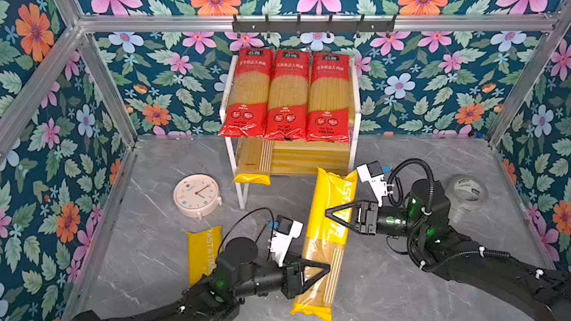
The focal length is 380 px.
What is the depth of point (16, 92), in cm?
77.7
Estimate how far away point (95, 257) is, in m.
1.012
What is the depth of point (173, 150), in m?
1.219
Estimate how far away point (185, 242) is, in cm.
99.6
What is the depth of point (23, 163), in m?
0.803
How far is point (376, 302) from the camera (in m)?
0.897
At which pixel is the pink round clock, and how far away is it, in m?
(197, 194), 1.058 m
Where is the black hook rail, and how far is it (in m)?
(267, 26), 0.936 m
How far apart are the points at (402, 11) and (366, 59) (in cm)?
15.5
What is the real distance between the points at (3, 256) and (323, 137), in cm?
67.8
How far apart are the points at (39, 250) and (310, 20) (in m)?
0.839
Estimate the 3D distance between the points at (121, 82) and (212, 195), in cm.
43.0
